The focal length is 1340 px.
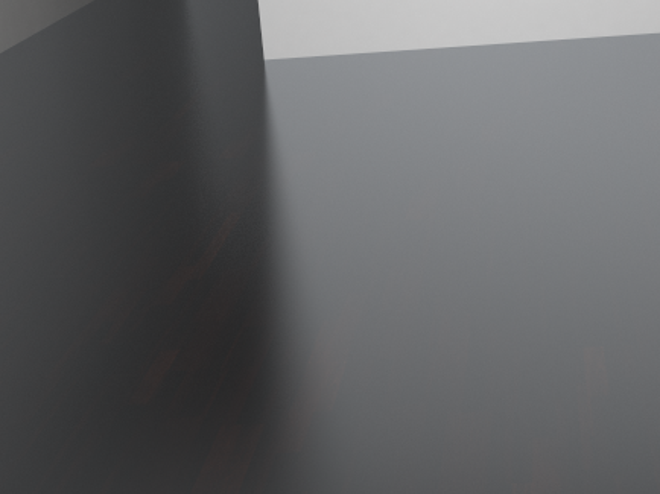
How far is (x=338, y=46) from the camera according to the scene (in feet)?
19.1

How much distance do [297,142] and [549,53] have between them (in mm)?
1388

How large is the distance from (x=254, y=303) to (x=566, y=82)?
209 centimetres

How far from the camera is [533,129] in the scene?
4.40 metres

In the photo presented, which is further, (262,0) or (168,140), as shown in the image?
(262,0)

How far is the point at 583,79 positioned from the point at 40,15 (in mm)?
3339

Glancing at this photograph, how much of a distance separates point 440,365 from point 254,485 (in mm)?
522

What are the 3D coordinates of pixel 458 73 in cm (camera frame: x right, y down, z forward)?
(50, -67, 526)

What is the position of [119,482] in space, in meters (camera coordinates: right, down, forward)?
(-0.37, 0.40, 2.58)

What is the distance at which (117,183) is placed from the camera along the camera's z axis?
14.2 ft

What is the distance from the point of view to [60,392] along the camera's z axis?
2.96m

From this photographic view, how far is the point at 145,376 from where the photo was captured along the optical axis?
299cm

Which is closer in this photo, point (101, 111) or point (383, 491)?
point (383, 491)

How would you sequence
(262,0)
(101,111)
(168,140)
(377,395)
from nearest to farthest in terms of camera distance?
(377,395)
(168,140)
(101,111)
(262,0)

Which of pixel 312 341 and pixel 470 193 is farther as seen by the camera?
pixel 470 193

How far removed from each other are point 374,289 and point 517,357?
53cm

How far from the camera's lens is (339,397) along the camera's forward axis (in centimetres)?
278

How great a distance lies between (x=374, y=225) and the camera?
3.70 meters

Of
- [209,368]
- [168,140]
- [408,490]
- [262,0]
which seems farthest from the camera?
[262,0]

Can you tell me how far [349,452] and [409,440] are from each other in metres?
0.11

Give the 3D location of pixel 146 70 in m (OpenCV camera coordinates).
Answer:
(-0.80, -0.76, 5.91)

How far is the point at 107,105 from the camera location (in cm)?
536

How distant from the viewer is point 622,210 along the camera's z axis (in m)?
3.59
